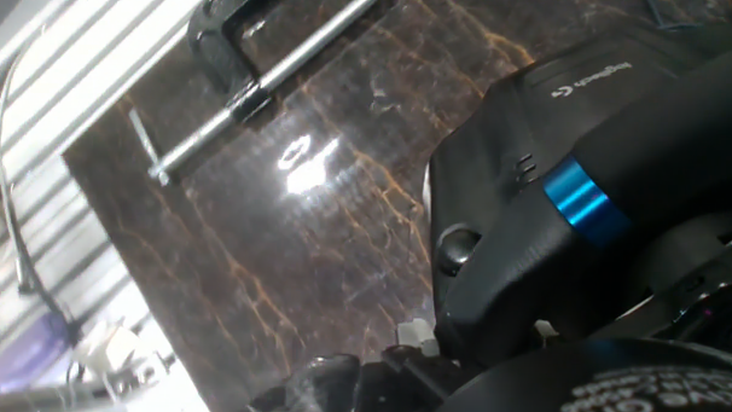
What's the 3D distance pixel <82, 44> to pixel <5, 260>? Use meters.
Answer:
approx. 0.237 m
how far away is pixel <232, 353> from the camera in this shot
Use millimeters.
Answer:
approx. 466 mm
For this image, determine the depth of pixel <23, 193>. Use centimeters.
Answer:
approx. 57.4 cm
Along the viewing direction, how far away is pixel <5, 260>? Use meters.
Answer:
approx. 0.561 m
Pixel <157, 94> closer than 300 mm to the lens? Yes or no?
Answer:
no
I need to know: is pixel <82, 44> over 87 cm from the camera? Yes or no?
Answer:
no
